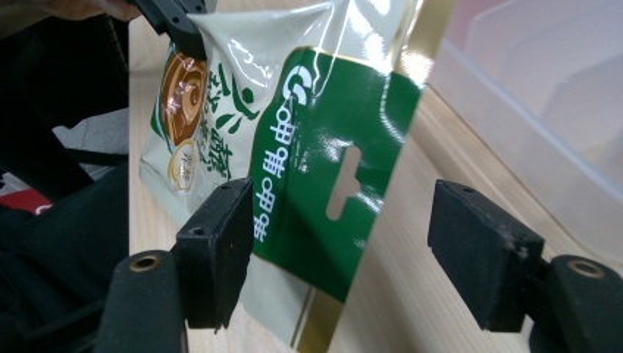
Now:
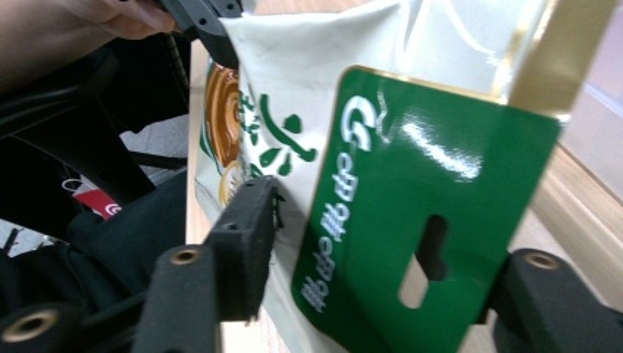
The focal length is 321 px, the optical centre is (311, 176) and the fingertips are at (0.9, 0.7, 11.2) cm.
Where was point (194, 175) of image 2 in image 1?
[139, 156]
